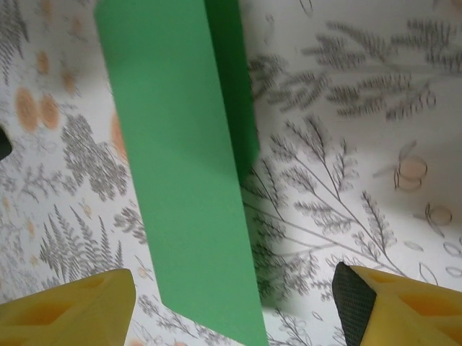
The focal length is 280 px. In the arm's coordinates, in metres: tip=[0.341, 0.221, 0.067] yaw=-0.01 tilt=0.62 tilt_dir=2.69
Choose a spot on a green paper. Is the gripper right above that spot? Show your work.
Green paper: at (156, 42)
Spot straight below the gripper: (295, 227)
Offset right in the image ≈ -0.070 m
Offset up in the image ≈ 0.092 m
Image right, in the arm's axes = (cos(yaw), sin(yaw)) = (cos(-0.01), sin(-0.01)) = (1.000, -0.010)
Image up, in the arm's axes = (-sin(yaw), cos(yaw)) = (0.010, 1.000)
Move = offset right · image right + offset up · image up = -0.070 · (1.000, -0.010) + 0.092 · (0.010, 1.000) = (-0.069, 0.093) m
New position = tip + move = (0.341, 0.221) + (-0.069, 0.093) = (0.272, 0.314) m
Length of the move = √((-0.069)² + 0.093²) = 0.116 m
Lined up (within 0.02 m)? 0.116 ≥ 0.02, so no
